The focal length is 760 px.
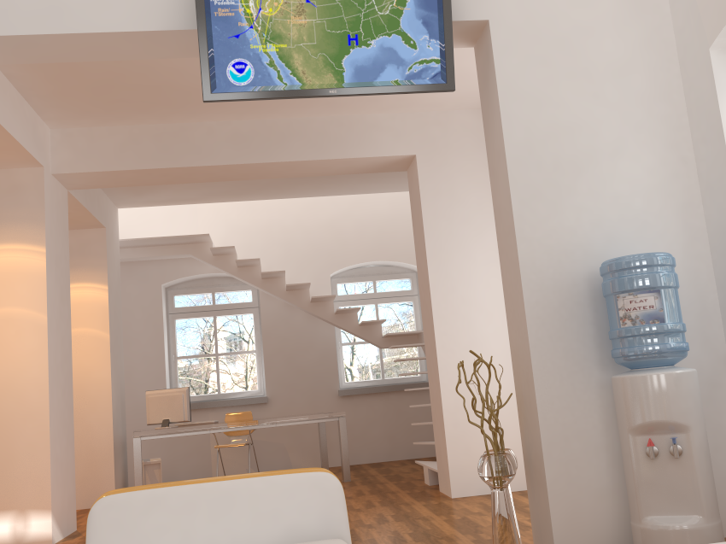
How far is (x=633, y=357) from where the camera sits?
12.4 feet

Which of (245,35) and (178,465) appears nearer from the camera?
(245,35)

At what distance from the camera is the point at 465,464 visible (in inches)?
251

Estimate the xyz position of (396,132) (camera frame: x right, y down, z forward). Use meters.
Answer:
(0.30, -1.25, 6.81)

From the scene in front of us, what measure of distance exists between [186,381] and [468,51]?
812 cm

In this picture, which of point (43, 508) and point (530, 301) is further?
point (43, 508)

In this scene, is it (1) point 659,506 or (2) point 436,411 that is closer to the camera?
(1) point 659,506

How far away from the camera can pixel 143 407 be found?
9982mm

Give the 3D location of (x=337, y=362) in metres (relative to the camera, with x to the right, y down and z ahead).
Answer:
(-0.35, 1.28, 10.68)

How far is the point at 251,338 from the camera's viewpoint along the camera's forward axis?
12359 mm

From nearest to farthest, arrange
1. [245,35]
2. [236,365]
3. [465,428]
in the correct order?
[245,35]
[465,428]
[236,365]

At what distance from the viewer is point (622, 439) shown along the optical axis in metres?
3.81

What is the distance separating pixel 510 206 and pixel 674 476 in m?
1.62

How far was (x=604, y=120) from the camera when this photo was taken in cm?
436

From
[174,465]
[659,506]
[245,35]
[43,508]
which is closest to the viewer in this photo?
[659,506]

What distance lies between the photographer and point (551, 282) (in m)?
4.17

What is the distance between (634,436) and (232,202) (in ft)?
25.4

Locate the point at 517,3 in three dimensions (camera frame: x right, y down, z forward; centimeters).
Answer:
(90, -157, 443)

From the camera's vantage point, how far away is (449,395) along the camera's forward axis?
6463mm

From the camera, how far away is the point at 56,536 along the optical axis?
19.3ft

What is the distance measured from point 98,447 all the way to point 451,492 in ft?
12.9

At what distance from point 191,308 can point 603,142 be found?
741 centimetres

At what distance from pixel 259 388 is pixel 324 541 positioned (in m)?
8.01
